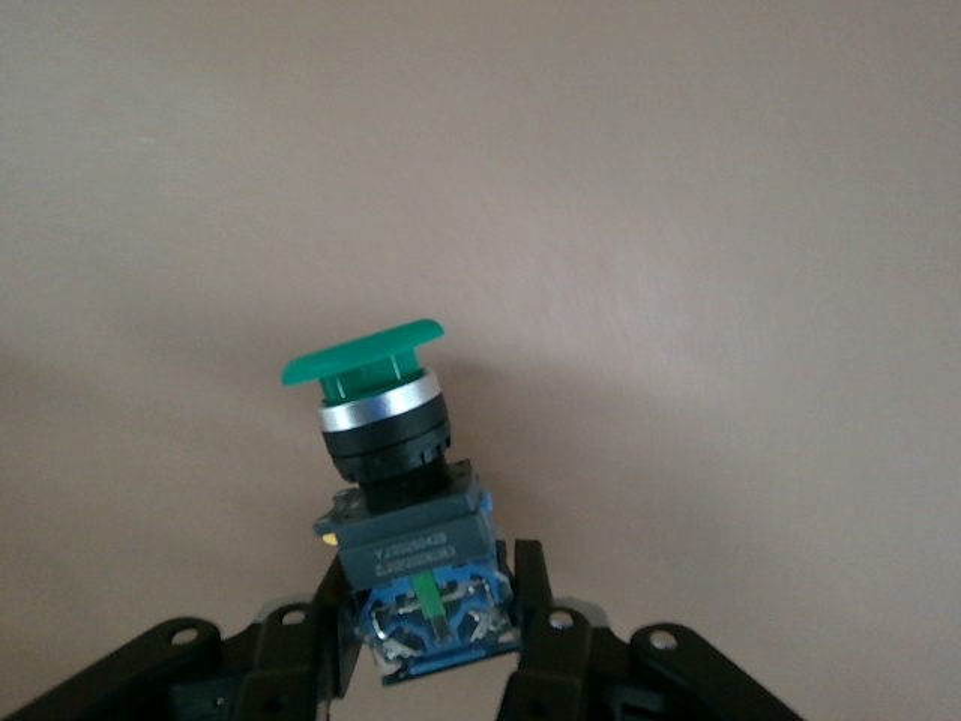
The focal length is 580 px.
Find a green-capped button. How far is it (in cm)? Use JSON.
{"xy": [371, 364], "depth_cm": 13.8}
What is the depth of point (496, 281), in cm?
25.3
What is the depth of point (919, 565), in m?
0.245
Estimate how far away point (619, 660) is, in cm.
11.1
